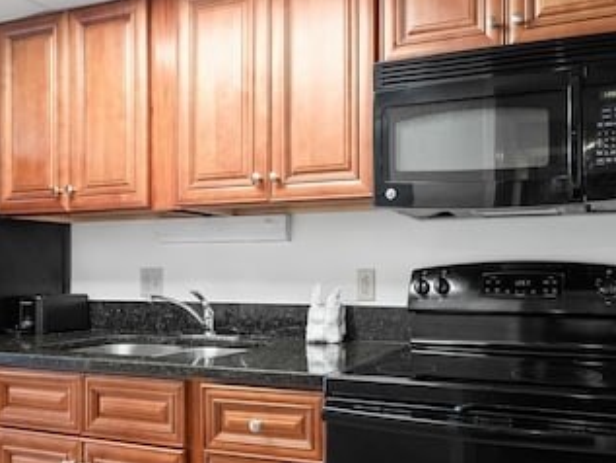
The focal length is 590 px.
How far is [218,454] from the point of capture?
1701 mm

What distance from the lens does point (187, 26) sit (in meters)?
2.21

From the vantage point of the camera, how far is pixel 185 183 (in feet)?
7.16

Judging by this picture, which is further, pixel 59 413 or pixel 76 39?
pixel 76 39

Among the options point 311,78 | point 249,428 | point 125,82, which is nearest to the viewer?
point 249,428

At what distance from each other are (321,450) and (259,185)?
89cm

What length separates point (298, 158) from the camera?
1954 millimetres

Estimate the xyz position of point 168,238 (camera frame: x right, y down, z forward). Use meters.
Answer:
(-0.56, 0.03, 2.66)

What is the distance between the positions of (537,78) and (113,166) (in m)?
1.55

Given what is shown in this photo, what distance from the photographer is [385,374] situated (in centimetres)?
150

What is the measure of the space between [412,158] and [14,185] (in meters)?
1.69

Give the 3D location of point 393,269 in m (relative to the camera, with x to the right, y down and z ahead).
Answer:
(0.32, 0.14, 2.13)

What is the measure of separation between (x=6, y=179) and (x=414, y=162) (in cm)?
173

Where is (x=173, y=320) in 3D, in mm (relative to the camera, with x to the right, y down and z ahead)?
(-533, 374, 2628)

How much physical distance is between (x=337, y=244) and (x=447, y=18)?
0.91 m

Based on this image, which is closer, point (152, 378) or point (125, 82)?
point (152, 378)

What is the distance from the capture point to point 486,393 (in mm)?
1293

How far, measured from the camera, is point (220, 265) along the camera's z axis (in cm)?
252

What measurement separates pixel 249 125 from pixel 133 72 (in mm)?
531

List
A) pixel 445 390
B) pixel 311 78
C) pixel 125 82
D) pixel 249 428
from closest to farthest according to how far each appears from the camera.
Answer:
pixel 445 390
pixel 249 428
pixel 311 78
pixel 125 82

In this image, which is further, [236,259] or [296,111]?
[236,259]

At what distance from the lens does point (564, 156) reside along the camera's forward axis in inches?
56.8

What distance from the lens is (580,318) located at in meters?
1.70
